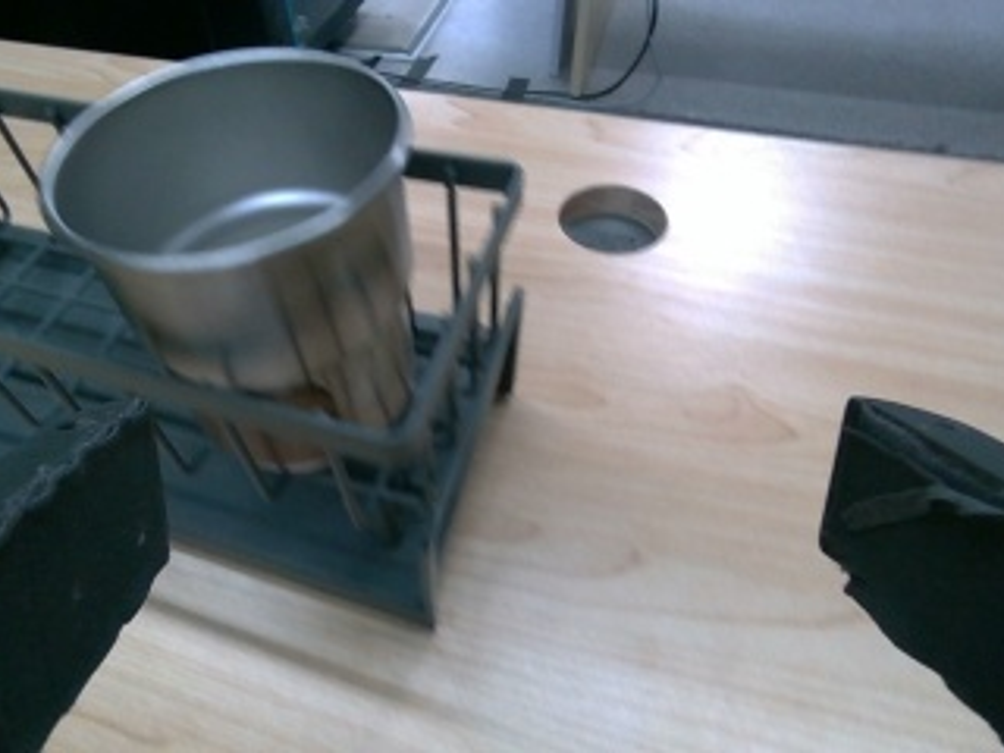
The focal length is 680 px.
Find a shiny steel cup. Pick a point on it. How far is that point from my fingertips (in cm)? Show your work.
Where the fingertips would meet: at (488, 415), depth ≈ 11.2 cm
Shiny steel cup: at (221, 183), depth ≈ 18.5 cm
Forward = object depth - fingertip depth = 18.5 - 11.2 = 7.3 cm
Right of the fingertips ≈ -6.7 cm
Down from the fingertips ≈ -5.9 cm
Total distance = sqrt(forward^2 + right^2 + down^2) = sqrt(7.3^2 + (-6.7)^2 + (-5.9)^2) = 11.5 cm
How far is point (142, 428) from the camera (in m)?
0.08
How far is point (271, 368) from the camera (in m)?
0.15
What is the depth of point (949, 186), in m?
0.32
